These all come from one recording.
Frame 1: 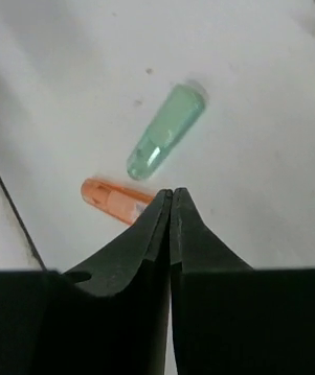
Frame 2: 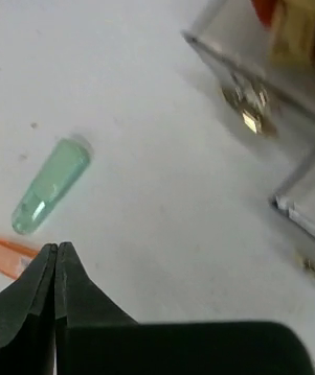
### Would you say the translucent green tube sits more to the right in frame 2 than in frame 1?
no

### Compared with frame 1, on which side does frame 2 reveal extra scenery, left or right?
right

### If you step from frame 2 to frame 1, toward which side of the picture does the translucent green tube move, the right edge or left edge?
right edge

